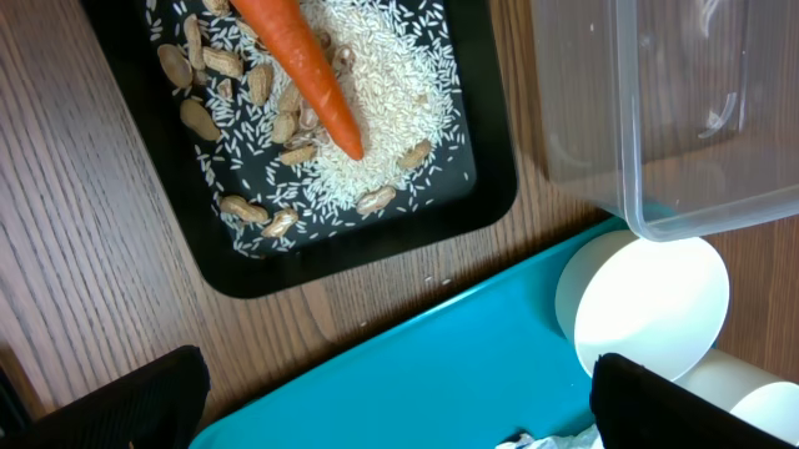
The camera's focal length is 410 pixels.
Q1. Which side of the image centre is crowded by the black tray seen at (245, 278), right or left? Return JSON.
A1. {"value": "left"}

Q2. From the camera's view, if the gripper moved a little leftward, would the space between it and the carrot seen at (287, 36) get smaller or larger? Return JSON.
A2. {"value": "smaller"}

